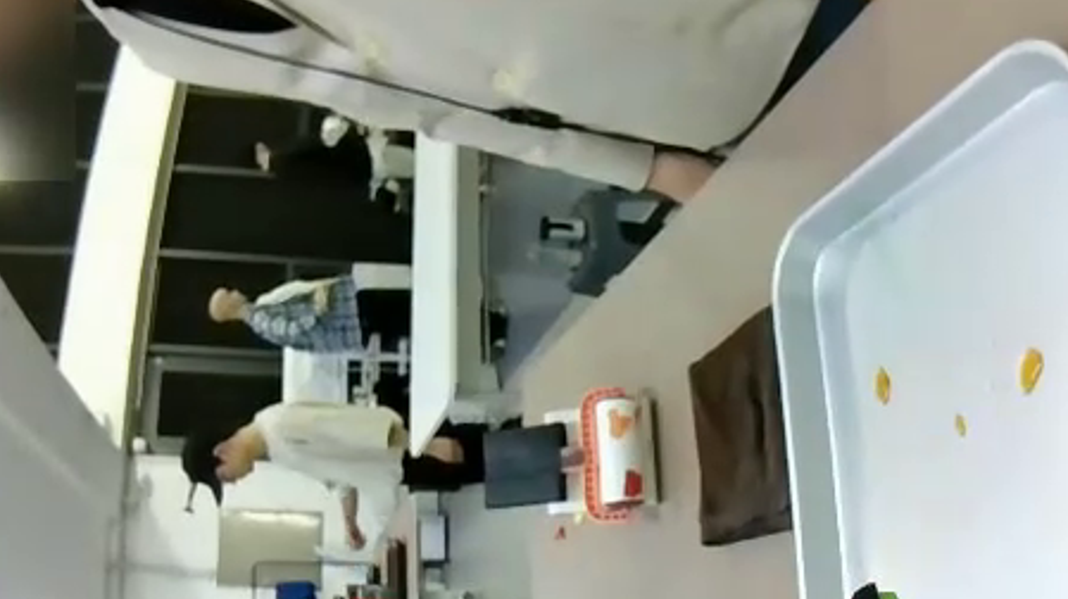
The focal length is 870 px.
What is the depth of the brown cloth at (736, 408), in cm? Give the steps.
Real span: about 16.4 cm
Edges: (730, 336), (747, 538)
Span in pixels = sqrt((747 - 730)^2 + (538 - 336)^2) = 203 px
Distance = focal length * real span / span in pixels = 870 * 16.4 / 203 = 70.3 cm
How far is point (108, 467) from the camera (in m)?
4.82
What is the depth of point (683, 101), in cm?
76.5
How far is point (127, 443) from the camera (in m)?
4.88
